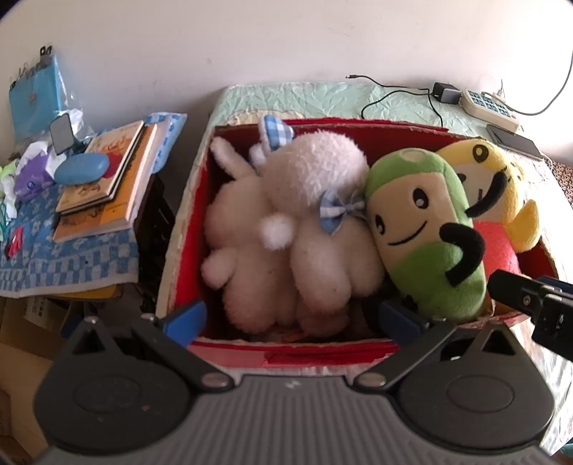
the spot at (491, 74) depth	46.9 centimetres
the spot at (458, 253) depth value	13.6 centimetres
depth of the spot at (271, 190)	17.5 centimetres
depth to the spot at (192, 64)	47.8 centimetres
farther from viewpoint the spot at (107, 256) vs the spot at (153, 49)	The spot at (153, 49)
